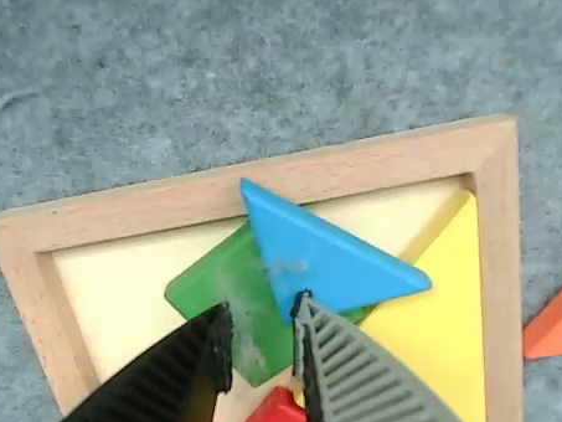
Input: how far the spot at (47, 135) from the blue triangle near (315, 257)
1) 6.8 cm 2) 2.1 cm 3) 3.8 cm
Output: 1)
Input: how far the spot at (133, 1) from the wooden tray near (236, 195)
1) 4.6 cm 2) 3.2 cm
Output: 1)
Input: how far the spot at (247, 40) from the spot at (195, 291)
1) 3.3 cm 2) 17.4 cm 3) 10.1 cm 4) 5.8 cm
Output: 4)
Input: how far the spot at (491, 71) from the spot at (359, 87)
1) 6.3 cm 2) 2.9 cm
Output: 2)
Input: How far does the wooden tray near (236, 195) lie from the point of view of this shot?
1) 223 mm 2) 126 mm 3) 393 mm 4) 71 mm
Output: 2)
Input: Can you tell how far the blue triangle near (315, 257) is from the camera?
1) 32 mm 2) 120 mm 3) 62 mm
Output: 2)
